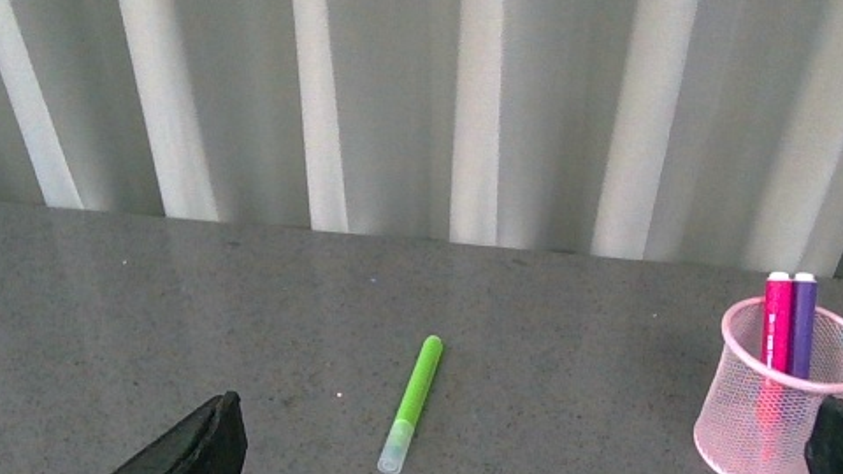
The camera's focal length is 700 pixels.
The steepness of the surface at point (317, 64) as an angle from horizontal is 84 deg.
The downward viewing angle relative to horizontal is 28 deg.
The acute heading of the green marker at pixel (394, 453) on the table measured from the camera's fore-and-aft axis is 14 deg.
